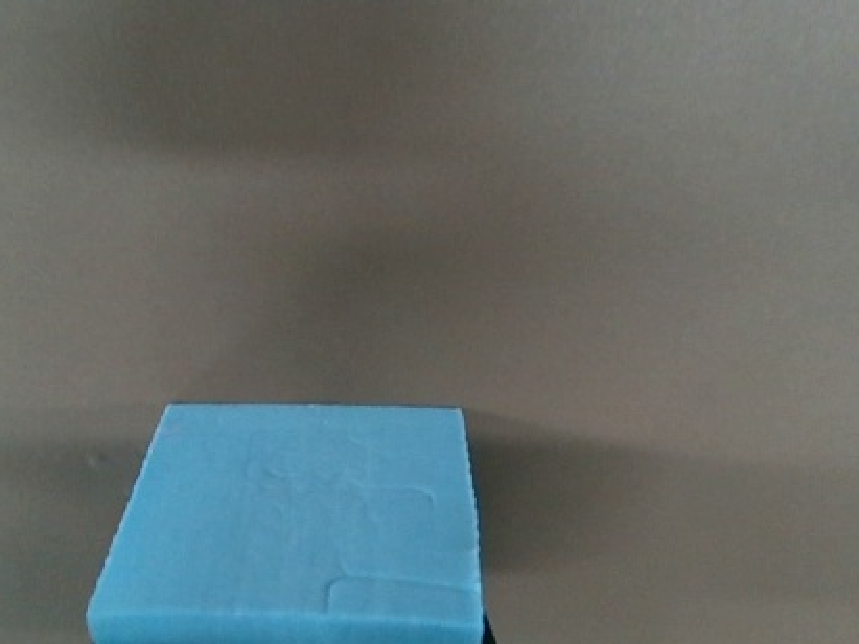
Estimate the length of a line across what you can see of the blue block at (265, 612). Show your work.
True size ≈ 5.6 cm
Edge pixels: (88, 612), (481, 612)
Size in pixels = 481 − 88 = 393 px
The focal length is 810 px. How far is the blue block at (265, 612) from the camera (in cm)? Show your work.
Distance from the camera = focal length × true size ÷ size in pixels = 810 × 5.6 ÷ 393 = 11.5 cm
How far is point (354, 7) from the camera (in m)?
0.135
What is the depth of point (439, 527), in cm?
13.0
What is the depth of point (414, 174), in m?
0.148
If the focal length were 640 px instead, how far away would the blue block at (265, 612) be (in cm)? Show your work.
Distance from the camera = focal length × true size ÷ size in pixels = 640 × 5.6 ÷ 393 = 9.1 cm
